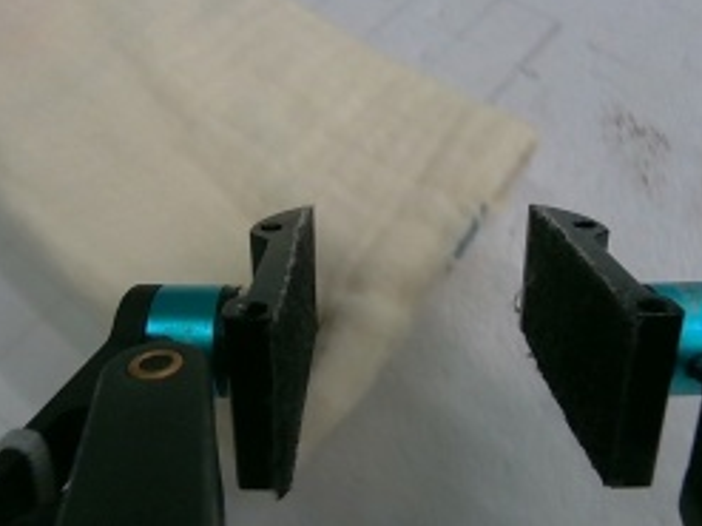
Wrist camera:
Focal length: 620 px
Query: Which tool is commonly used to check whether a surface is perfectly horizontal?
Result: A spirit level
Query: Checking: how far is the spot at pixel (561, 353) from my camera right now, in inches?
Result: 3.4
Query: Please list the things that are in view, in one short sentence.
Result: A cream-coloured cloth on a pale surface and a black gripper with blue-green metallic parts are in view.
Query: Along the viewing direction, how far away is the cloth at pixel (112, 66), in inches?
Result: 6.3
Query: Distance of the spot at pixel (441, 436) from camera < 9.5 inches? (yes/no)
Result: yes
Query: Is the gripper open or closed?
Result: It is open.
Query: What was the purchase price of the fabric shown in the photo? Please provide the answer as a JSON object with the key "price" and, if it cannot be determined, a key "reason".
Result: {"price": null, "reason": "The price cannot be determined from the photo."}
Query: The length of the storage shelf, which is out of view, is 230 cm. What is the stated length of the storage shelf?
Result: 230 cm
